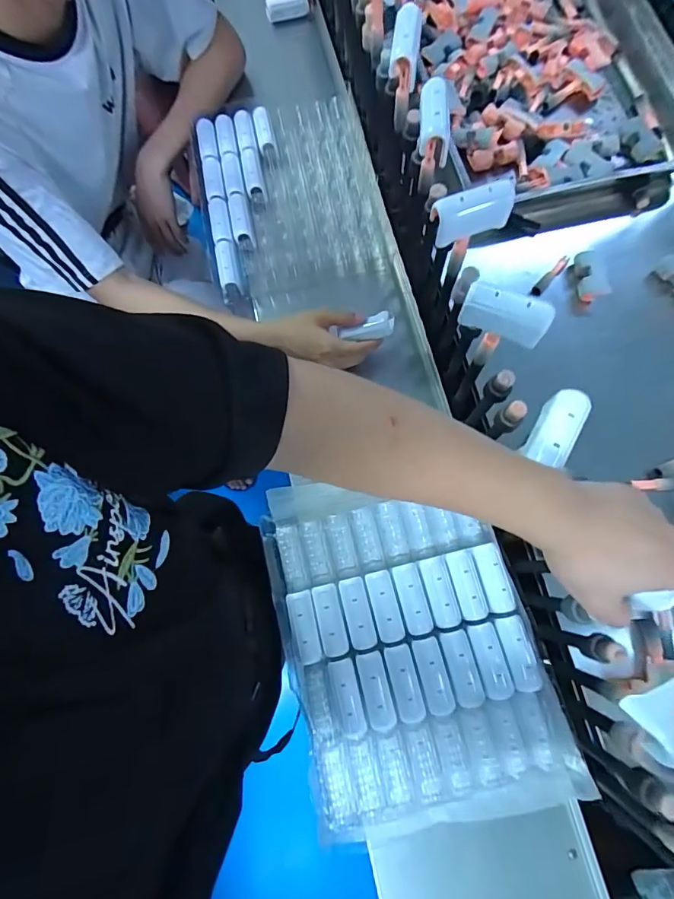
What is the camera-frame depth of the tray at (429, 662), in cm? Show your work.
Opposite edges: (325, 485), (398, 835)
Real size across the line of sight ≈ 40.5 cm
Size in the image = √((398 - 325)² + (835 - 485)²) = 358 px
Focal length ≈ 450 px
Depth = focal length × real size / size in the image = 450 × 40.5 / 358 = 50.9 cm
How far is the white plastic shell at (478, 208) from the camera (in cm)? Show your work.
Opposite edges: (430, 220), (515, 191)
Real size across the line of sight ≈ 8.8 cm
Size in the image = √((515 - 430)² + (220 - 191)²) = 90 px
Depth = focal length × real size / size in the image = 450 × 8.8 / 90 = 44.0 cm
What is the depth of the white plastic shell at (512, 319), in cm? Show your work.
Opposite edges: (464, 299), (549, 328)
Real size across the line of sight ≈ 8.2 cm
Size in the image = √((549 - 464)² + (328 - 299)²) = 90 px
Depth = focal length × real size / size in the image = 450 × 8.2 / 90 = 41.0 cm
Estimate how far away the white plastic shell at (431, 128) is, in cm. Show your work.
Opposite edges: (444, 78), (439, 167)
Real size across the line of sight ≈ 9.1 cm
Size in the image = √((444 - 439)² + (167 - 78)²) = 89 px
Depth = focal length × real size / size in the image = 450 × 9.1 / 89 = 46.0 cm
